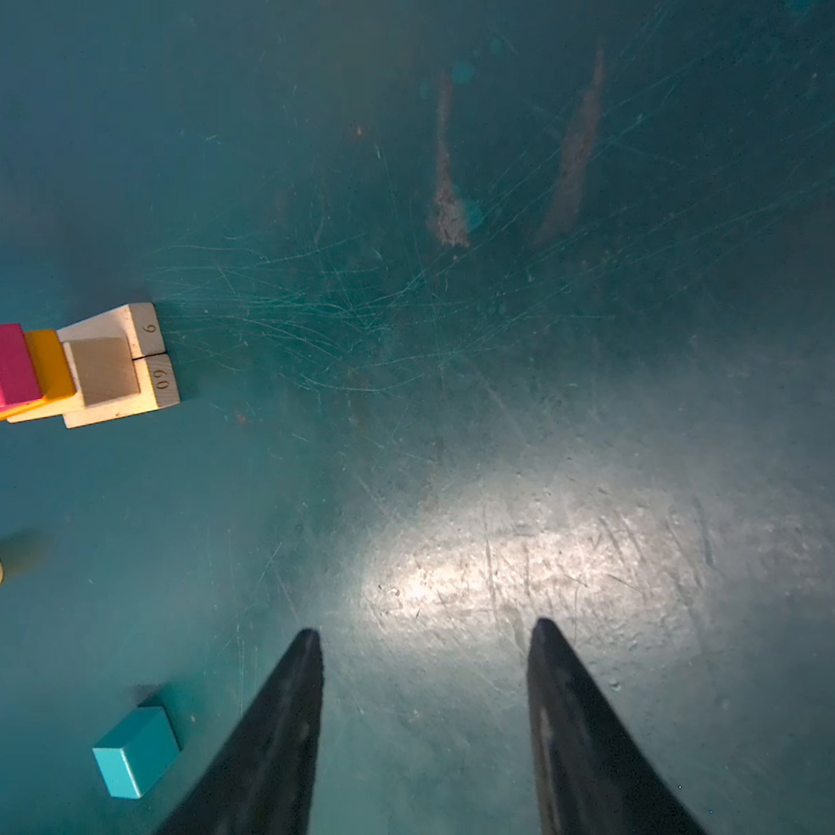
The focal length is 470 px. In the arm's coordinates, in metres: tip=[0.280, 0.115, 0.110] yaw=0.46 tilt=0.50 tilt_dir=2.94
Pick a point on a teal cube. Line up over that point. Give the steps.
Teal cube: at (138, 749)
Where the gripper would land: (509, 478)
Offset right in the picture ≈ -0.210 m
Offset up in the picture ≈ -0.181 m
Picture right, in the arm's axes = (cos(yaw), sin(yaw)) = (cos(0.46), sin(0.46)) = (0.896, 0.444)
Picture up, in the arm's axes = (-sin(yaw), cos(yaw)) = (-0.444, 0.896)
Move = offset right × picture right + offset up × picture up = -0.210 × (0.896, 0.444) + (-0.181) × (-0.444, 0.896) = (-0.108, -0.255) m
New position = tip + move = (0.280, 0.115) + (-0.108, -0.255) = (0.172, -0.140) m
Length of the move = √((-0.108)² + (-0.255)²) = 0.277 m
Already lined up (within 0.02 m)? 0.277 ≥ 0.02, so no
